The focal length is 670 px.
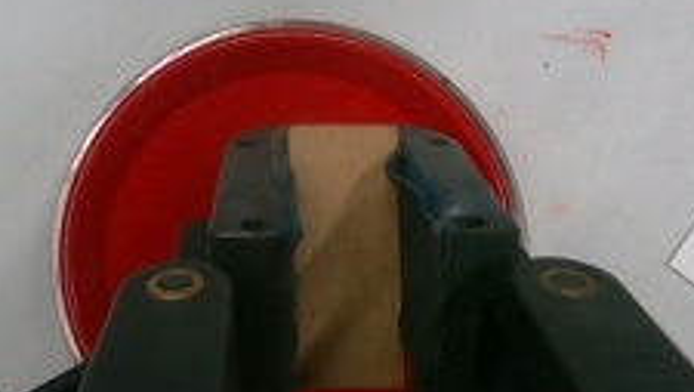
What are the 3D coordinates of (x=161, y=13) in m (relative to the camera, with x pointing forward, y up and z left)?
(0.130, 0.035, 0.036)

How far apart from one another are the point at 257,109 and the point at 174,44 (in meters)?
0.027

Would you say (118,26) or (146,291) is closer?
(146,291)

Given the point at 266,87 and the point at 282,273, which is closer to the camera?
the point at 282,273

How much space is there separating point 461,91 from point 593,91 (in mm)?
29

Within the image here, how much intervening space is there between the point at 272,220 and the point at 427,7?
0.231ft

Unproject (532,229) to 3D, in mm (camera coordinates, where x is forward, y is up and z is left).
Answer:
(125, -6, -34)

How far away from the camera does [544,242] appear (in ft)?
0.410

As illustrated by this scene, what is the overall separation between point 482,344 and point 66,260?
0.069 meters

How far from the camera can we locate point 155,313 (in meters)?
0.068

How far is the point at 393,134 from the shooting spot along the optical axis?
10.6 cm

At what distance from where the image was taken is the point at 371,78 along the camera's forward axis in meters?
0.115

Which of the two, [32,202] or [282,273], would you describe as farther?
[32,202]

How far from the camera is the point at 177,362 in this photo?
2.40 inches

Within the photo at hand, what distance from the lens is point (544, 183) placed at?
0.127 m

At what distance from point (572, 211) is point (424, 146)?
0.135 feet

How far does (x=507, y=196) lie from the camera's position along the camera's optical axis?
0.112 m

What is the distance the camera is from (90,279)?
10.9 centimetres

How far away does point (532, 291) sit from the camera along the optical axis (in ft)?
0.242

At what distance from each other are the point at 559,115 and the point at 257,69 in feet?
0.186

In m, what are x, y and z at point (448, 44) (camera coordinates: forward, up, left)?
(0.130, 0.028, -0.019)
